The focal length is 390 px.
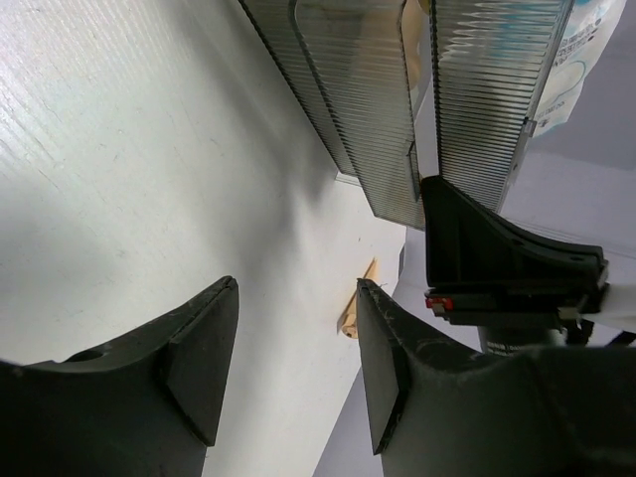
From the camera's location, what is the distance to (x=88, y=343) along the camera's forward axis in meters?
0.191

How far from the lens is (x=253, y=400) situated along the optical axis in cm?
38.7

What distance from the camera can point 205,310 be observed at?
10.6cm

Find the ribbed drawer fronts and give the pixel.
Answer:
(378, 109)

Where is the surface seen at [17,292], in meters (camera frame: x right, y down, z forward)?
(-0.116, 0.020, 0.153)

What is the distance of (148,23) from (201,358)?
0.150 m

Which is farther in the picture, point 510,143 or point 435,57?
point 510,143

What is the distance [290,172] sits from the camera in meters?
0.322

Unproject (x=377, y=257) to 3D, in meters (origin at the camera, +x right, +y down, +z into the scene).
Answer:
(0.115, 0.027, 0.674)

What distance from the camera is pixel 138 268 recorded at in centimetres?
20.6

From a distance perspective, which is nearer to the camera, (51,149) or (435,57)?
(51,149)

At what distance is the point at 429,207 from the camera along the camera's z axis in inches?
11.07

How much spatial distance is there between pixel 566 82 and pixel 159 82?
21.3 centimetres

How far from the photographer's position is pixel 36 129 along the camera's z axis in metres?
0.142

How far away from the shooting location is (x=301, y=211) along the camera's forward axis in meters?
0.361

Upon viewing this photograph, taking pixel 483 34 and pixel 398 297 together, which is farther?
pixel 398 297

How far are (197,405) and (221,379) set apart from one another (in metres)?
0.026

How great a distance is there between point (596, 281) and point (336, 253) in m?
0.290
